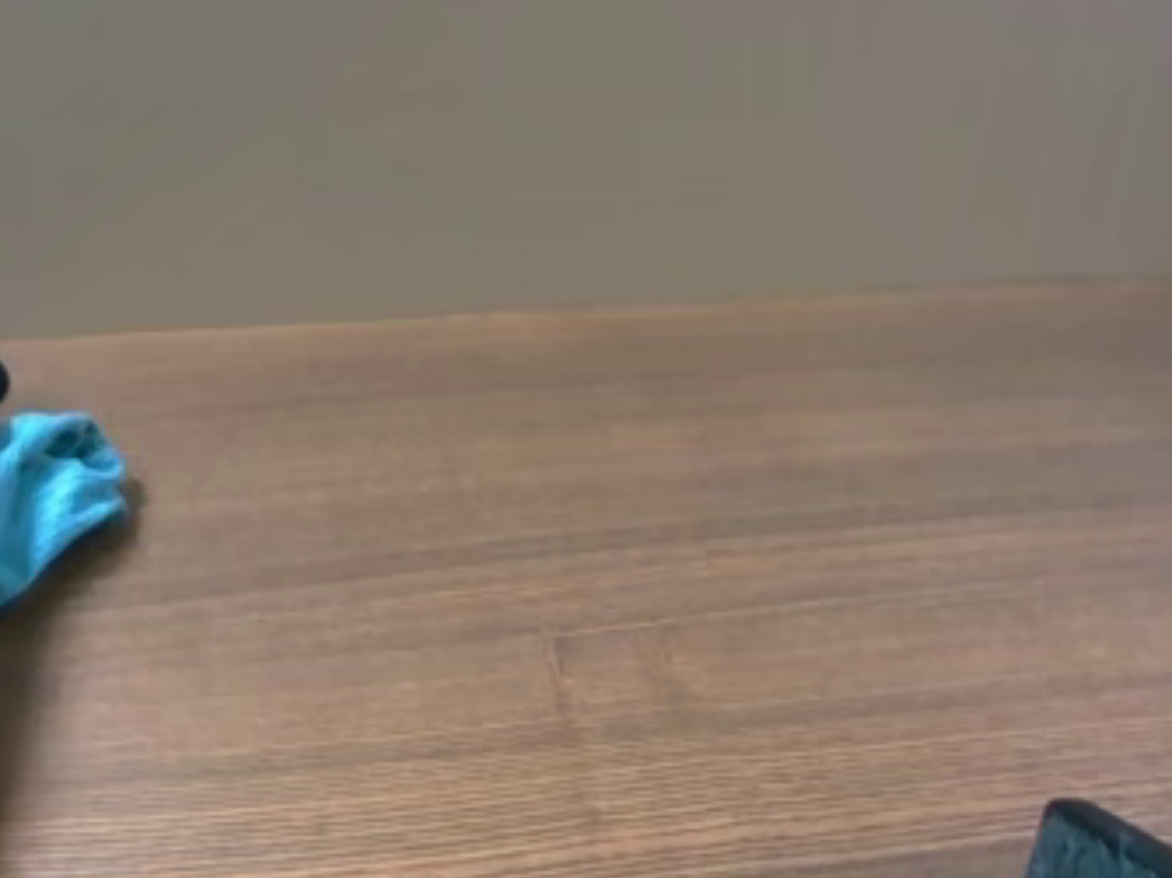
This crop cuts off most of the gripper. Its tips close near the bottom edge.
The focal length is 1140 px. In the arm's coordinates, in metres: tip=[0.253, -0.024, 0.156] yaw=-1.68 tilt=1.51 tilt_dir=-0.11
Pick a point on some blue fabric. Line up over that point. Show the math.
Blue fabric: at (50, 470)
Going straight down, the gripper lands: below the image
Error right in the image ≈ -0.161 m
Error up in the image ≈ 0.292 m
Image right, in the arm's axes = (cos(yaw), sin(yaw)) = (cos(-1.68), sin(-1.68)) = (-0.109, -0.994)
Image up, in the arm's axes = (-sin(yaw), cos(yaw)) = (0.994, -0.109)
Move = error right × image right + error up × image up = -0.161 × (-0.109, -0.994) + 0.292 × (0.994, -0.109) = (0.308, 0.128) m
New position = tip + move = (0.253, -0.024) + (0.308, 0.128) = (0.561, 0.104) m
Length of the move = √(0.308² + 0.128²) = 0.334 m
Lined up before moving (within 0.02 m)? 0.334 ≥ 0.02, so no
